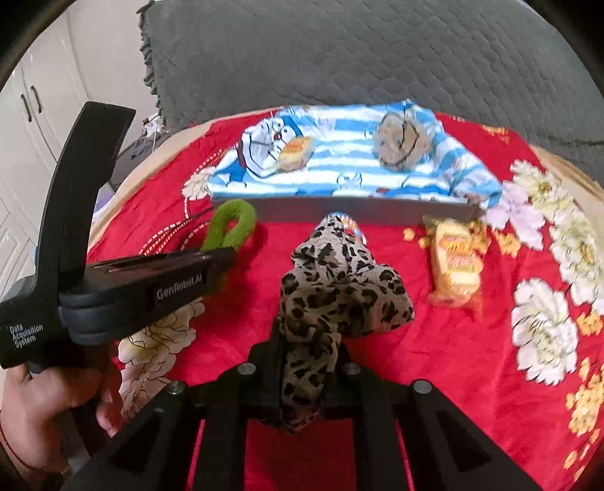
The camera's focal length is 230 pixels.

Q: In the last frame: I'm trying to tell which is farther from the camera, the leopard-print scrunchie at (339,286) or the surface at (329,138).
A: the surface at (329,138)
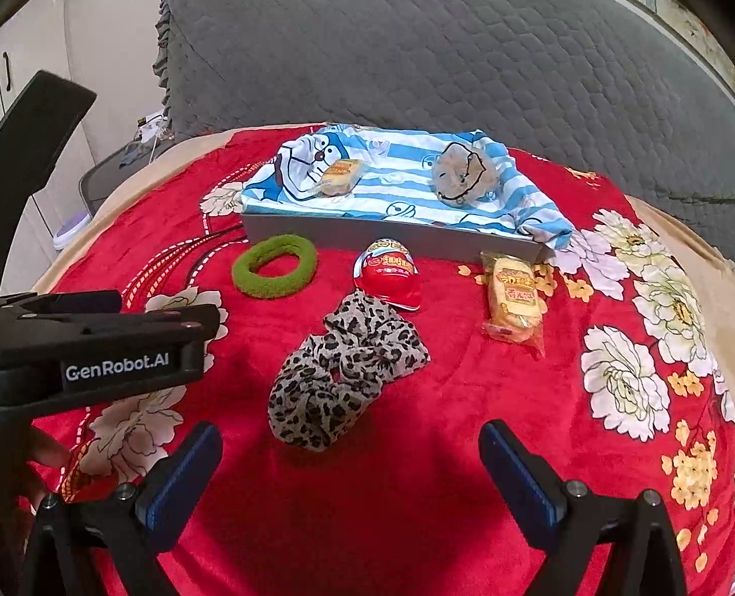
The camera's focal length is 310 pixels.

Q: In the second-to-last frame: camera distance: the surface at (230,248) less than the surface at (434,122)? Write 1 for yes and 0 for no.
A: 1
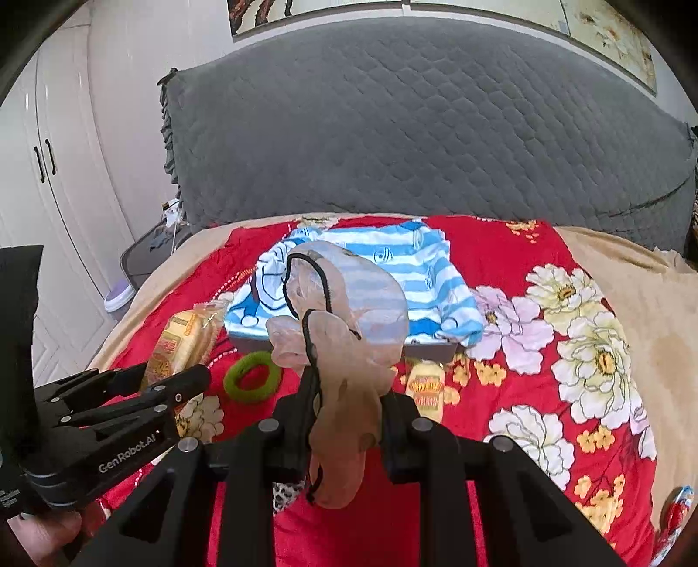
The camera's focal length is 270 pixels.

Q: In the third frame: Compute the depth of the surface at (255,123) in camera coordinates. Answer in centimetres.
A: 58.6 cm
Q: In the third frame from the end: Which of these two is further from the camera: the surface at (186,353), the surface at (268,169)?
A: the surface at (268,169)
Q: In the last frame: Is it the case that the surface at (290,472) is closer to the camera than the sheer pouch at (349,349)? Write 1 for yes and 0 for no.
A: 1
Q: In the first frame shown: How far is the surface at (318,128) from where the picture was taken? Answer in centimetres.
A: 35.8 cm
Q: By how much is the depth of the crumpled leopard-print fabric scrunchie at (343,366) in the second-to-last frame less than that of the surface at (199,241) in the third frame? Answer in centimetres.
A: 51.9 cm
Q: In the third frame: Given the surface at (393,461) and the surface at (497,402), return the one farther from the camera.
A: the surface at (497,402)
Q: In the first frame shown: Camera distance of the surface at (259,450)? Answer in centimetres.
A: 12.4 cm
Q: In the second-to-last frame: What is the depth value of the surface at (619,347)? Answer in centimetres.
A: 20.8 cm
